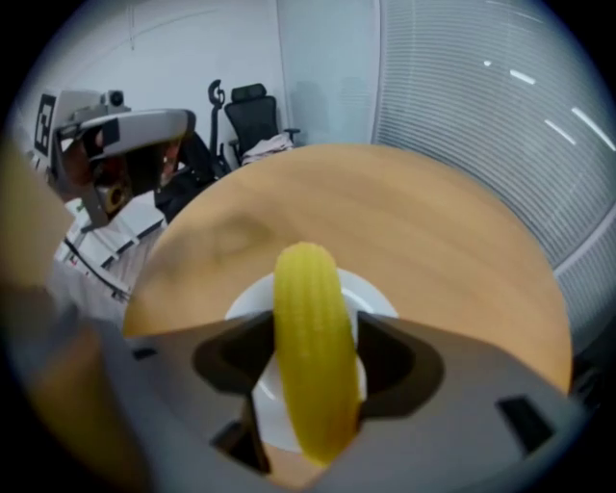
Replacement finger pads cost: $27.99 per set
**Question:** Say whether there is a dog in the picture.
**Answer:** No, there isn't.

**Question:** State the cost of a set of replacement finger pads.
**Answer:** $27.99

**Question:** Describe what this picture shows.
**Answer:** A gripper holds a yellow corn cob above a white plate on a round wooden table, with an office chair and window blinds in the background.

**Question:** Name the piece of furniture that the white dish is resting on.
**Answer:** A wooden table

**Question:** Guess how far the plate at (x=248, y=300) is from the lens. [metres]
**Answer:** It's 0.115 meters away.

